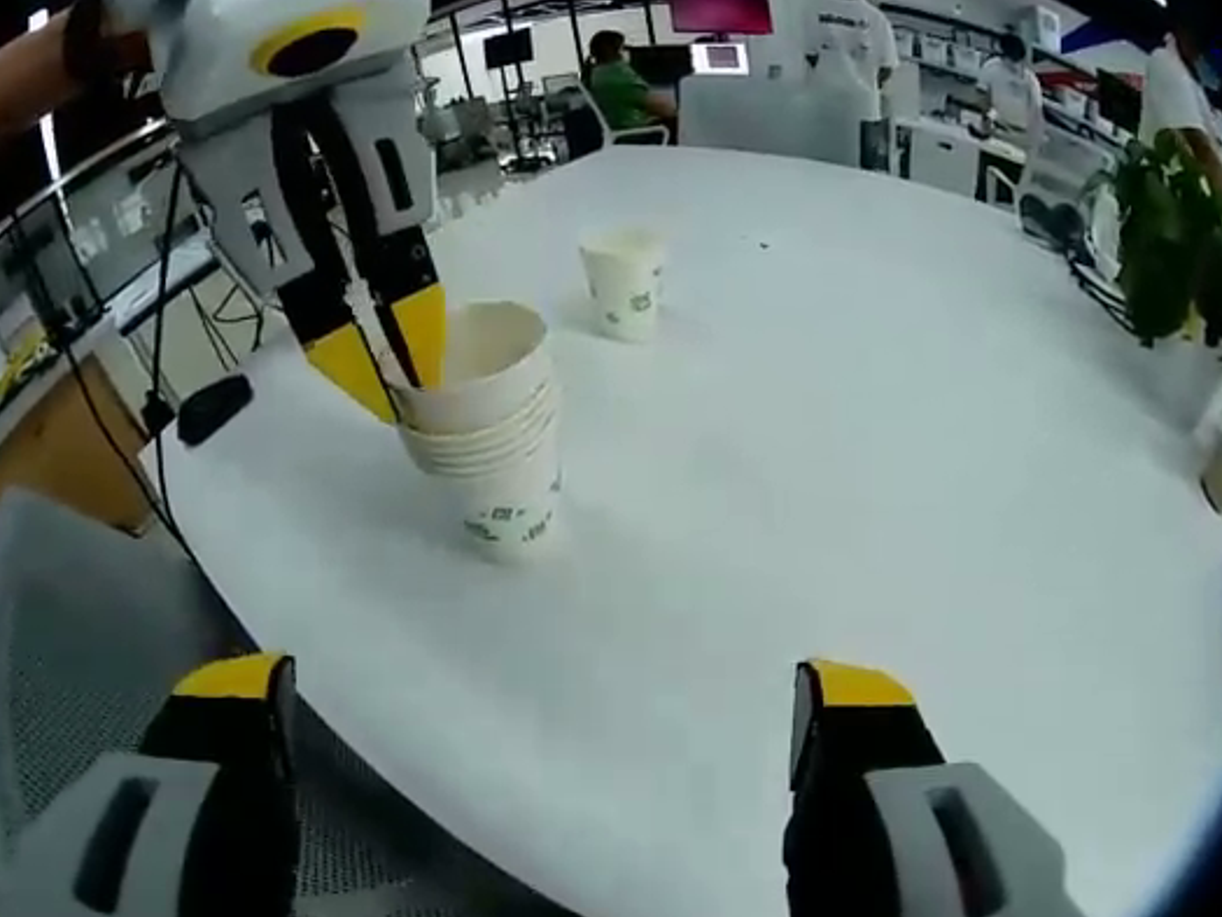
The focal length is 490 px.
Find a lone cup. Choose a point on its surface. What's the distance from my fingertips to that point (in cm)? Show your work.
Where the fingertips would meet: at (584, 622), depth ≈ 12.8 cm
Lone cup: at (623, 281), depth ≈ 35.6 cm
Forward = object depth - fingertip depth = 35.6 - 12.8 = 22.8 cm
Right of the fingertips ≈ 4.9 cm
Down from the fingertips ≈ -16.2 cm
Total distance = sqrt(forward^2 + right^2 + down^2) = sqrt(22.8^2 + 4.9^2 + (-16.2)^2) = 28.4 cm
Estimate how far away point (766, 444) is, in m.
0.29
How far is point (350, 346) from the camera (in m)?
0.16
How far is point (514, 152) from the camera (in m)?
4.30
